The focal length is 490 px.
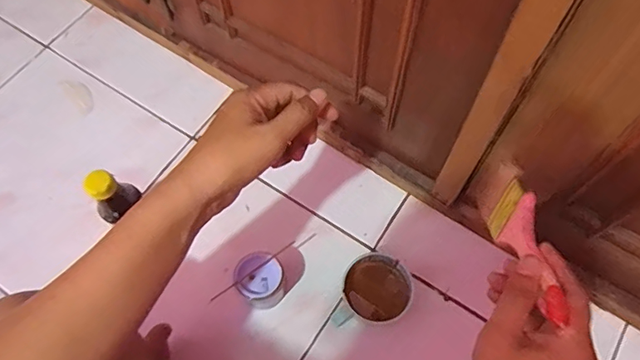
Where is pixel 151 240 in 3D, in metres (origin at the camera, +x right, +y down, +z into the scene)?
(-0.123, 0.044, 0.359)

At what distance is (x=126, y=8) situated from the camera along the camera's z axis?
28.94 inches

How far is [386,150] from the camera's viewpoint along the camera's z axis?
0.628 metres

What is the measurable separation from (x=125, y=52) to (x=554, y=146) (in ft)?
2.186

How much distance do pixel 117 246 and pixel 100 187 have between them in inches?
7.51

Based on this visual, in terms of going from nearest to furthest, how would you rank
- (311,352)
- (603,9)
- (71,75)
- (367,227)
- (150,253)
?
(603,9) → (150,253) → (311,352) → (367,227) → (71,75)

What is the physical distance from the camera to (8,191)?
0.691 metres

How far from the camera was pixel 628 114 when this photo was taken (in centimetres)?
36.7

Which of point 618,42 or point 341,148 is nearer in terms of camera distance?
point 618,42

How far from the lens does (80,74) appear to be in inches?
29.70

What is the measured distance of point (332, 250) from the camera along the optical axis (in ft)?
2.067

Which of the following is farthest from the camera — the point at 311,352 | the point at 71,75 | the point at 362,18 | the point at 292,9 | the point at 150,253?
the point at 71,75

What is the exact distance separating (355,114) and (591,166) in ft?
0.916

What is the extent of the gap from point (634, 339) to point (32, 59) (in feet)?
3.040

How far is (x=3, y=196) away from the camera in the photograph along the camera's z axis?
684mm

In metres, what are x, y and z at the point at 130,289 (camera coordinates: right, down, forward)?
(-0.139, 0.081, 0.361)

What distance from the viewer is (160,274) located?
1.228ft

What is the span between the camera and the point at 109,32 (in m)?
0.801

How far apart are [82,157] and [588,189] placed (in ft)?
2.110

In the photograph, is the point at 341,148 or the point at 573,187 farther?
the point at 341,148

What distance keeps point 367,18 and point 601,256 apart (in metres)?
0.348

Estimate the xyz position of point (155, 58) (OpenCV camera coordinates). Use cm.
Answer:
(-26.2, -19.5, 78.6)

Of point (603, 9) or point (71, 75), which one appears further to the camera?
point (71, 75)
